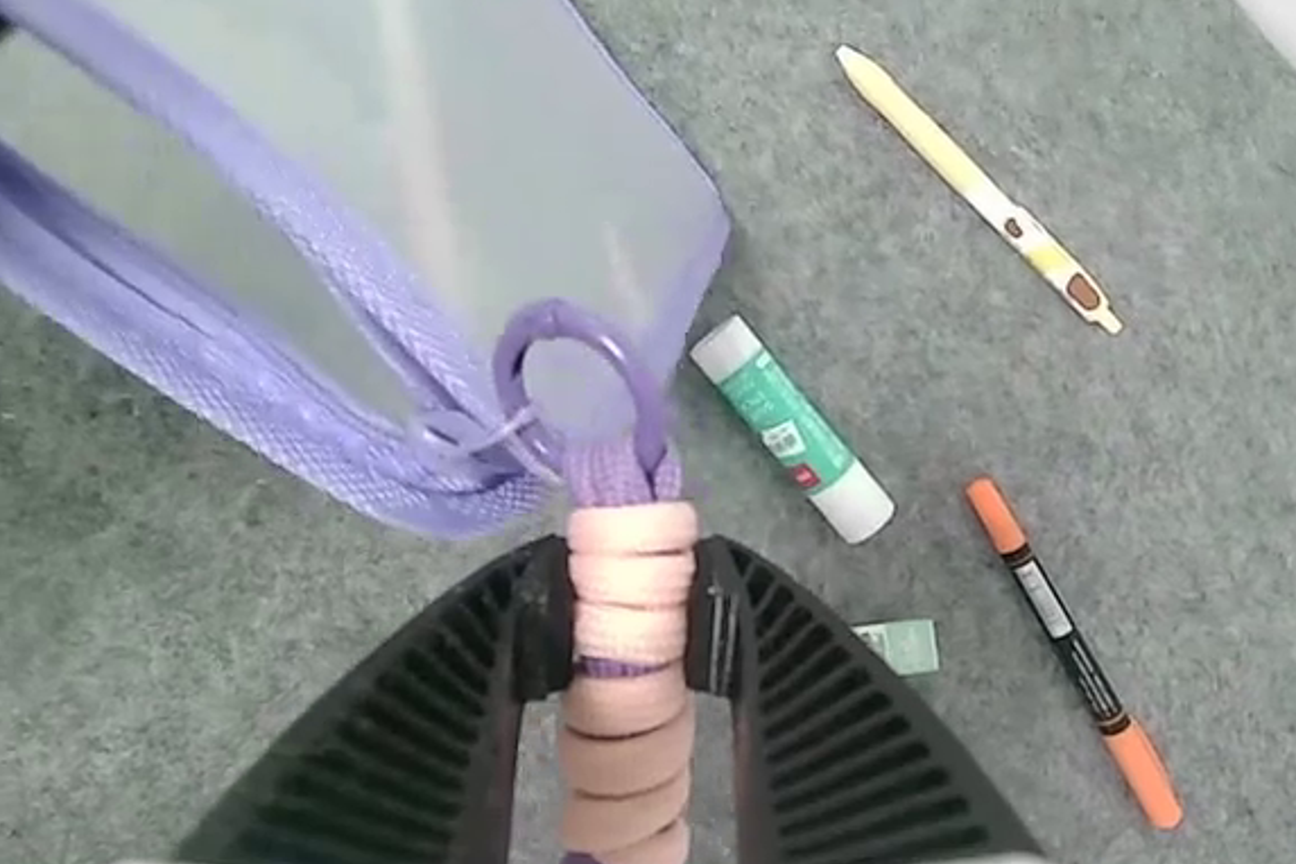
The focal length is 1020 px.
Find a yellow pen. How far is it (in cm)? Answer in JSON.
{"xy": [980, 188], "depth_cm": 36.1}
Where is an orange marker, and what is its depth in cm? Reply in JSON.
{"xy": [1073, 654], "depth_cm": 34.4}
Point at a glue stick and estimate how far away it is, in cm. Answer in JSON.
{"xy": [788, 426], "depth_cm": 31.5}
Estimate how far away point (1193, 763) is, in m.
0.36
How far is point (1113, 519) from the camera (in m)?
0.37
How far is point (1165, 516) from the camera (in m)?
0.38
